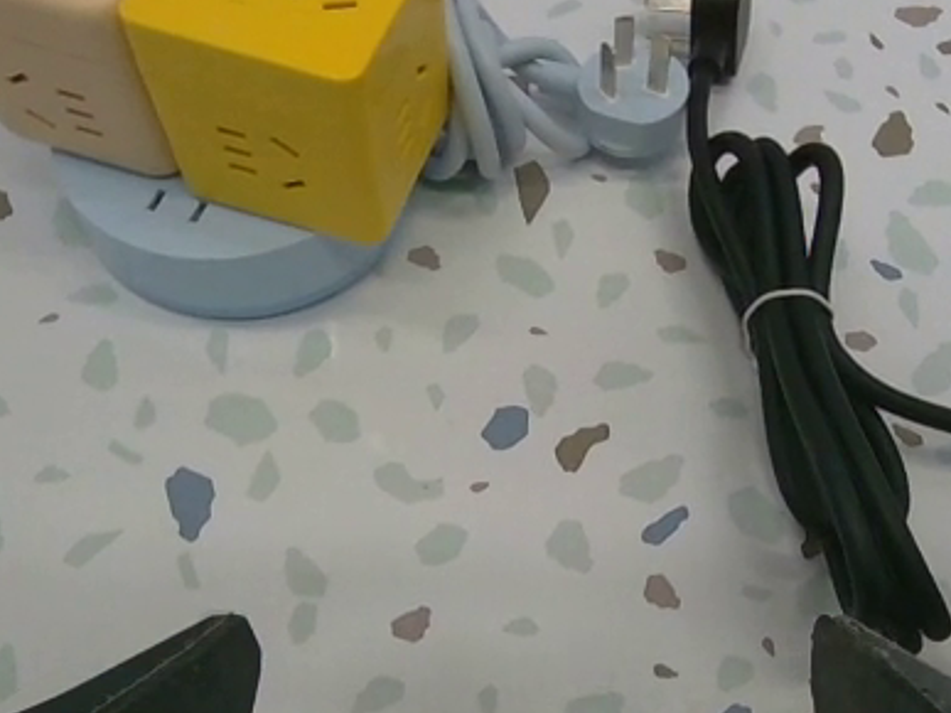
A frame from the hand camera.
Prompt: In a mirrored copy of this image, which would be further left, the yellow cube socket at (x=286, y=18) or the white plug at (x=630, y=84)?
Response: the white plug

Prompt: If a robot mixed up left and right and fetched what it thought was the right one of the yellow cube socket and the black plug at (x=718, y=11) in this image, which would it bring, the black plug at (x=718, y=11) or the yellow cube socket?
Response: the yellow cube socket

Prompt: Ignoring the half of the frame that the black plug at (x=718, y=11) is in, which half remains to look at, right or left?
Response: left

